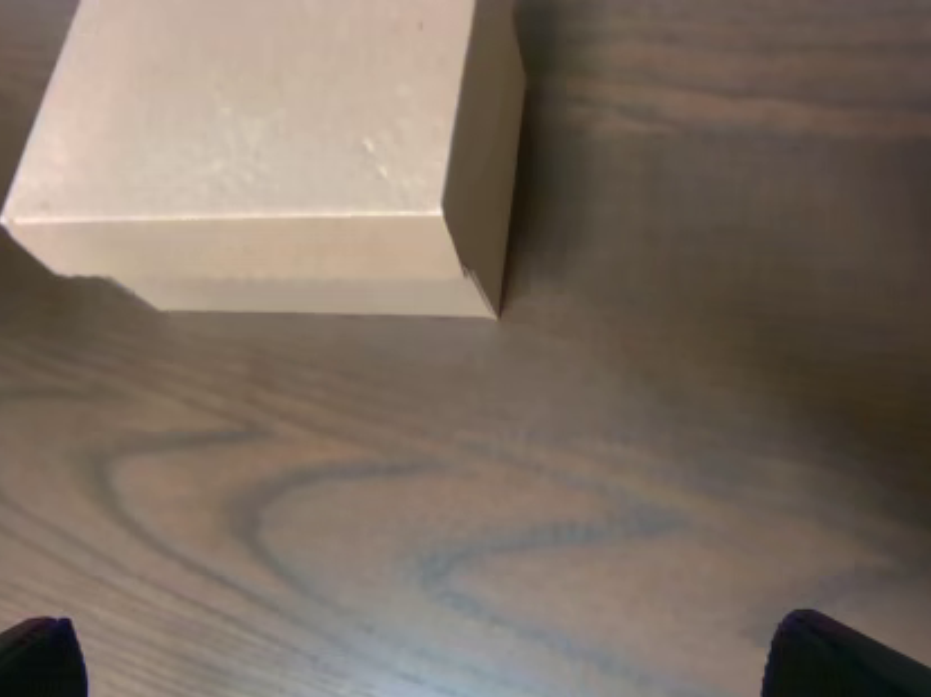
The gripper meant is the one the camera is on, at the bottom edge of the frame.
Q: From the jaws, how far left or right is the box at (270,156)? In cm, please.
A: 5.6 centimeters to the left.
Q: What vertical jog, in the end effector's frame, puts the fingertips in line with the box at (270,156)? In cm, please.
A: 4.2 centimeters up.
